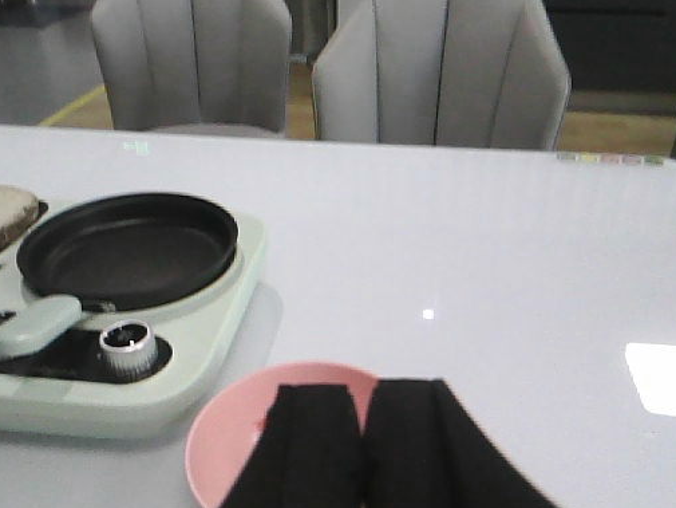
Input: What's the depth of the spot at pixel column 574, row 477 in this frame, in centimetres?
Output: 42.1
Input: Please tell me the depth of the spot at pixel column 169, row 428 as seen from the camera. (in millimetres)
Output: 452
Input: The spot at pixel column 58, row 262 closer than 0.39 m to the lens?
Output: No
